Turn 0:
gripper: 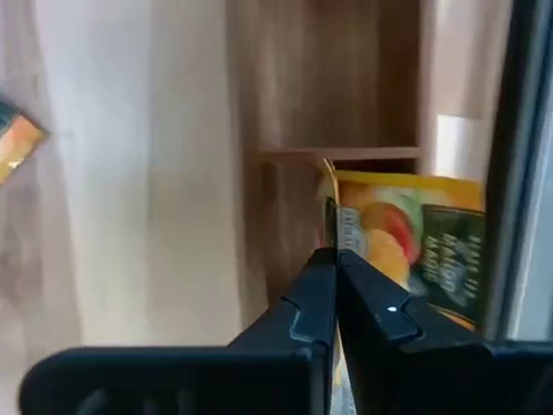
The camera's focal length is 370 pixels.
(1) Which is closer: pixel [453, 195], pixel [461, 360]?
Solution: Pixel [461, 360]
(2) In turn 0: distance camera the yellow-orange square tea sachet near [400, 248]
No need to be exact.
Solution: 14 cm
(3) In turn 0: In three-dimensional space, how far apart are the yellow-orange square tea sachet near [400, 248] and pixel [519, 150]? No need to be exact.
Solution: 11 cm
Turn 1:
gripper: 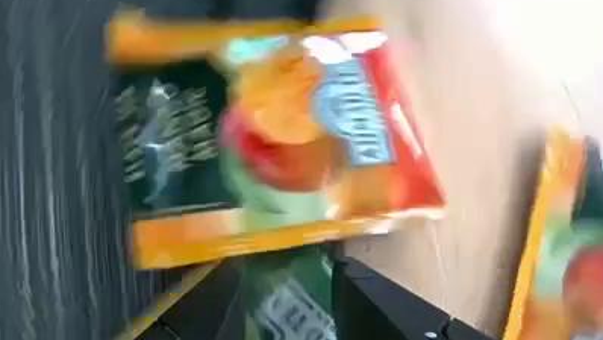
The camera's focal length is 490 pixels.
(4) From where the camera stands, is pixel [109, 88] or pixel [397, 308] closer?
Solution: Pixel [397, 308]
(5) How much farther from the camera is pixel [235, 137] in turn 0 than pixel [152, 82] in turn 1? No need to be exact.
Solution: 6 cm
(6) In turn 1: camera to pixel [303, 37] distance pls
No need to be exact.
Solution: 13 cm
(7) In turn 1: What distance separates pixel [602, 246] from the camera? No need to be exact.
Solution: 14 cm
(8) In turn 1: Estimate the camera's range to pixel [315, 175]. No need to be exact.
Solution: 12 cm
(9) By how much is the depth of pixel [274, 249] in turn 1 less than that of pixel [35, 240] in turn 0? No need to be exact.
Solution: 6 cm
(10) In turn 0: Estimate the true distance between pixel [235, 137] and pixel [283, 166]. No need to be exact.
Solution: 3 cm
